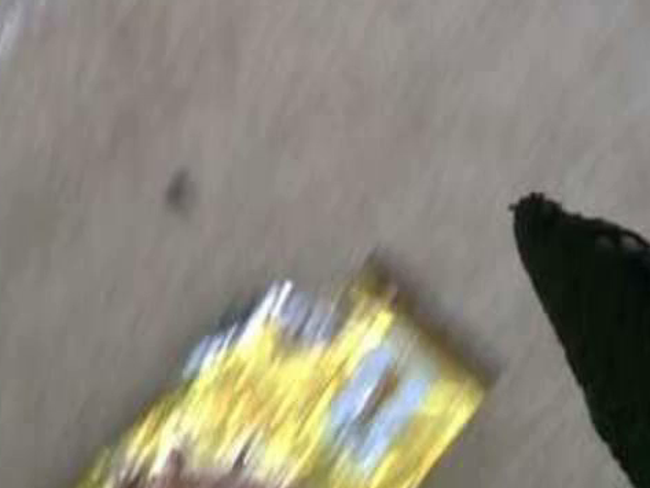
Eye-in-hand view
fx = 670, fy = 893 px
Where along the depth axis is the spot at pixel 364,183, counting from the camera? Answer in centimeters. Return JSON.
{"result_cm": 25}
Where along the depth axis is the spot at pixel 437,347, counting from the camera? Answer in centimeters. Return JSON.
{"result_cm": 22}
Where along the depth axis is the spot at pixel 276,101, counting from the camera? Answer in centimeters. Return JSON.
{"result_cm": 25}
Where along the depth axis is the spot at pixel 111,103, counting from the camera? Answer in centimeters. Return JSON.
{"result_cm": 23}
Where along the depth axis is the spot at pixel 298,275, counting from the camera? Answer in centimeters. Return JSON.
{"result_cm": 23}
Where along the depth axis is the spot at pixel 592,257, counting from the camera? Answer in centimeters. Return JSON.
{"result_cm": 11}
